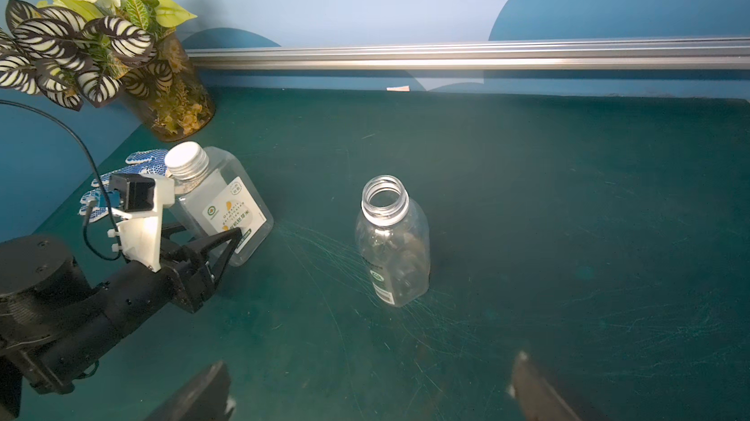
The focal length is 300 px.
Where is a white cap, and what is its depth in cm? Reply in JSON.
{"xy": [186, 158], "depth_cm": 33.6}
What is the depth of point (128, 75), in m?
0.549
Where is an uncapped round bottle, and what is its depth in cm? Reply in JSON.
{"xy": [393, 246], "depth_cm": 26.9}
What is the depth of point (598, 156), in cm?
44.1
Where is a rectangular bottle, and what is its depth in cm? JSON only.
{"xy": [224, 208], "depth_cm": 37.7}
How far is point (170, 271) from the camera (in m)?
0.313
